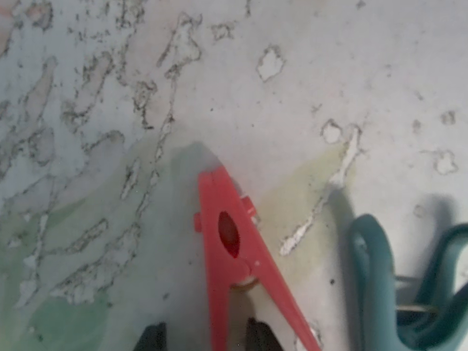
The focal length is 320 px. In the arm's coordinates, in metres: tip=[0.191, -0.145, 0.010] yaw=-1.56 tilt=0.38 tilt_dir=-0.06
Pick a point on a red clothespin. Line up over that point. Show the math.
Red clothespin: at (228, 251)
Where the gripper would land: (206, 327)
Offset right in the image ~ 0.005 m
Offset up in the image ~ 0.024 m
Image right, in the arm's axes = (cos(yaw), sin(yaw)) = (cos(-1.56), sin(-1.56)) = (0.011, -1.000)
Image up, in the arm's axes = (-sin(yaw), cos(yaw)) = (1.000, 0.011)
Move = offset right * image right + offset up * image up = 0.005 * (0.011, -1.000) + 0.024 * (1.000, 0.011) = (0.024, -0.005) m
Goal = tip + move = (0.191, -0.145) + (0.024, -0.005) = (0.215, -0.150) m
Length of the move = sqrt(0.024**2 + (-0.005)**2) = 0.025 m
Lined up before moving (within 0.02 m)? 0.025 >= 0.02, so no
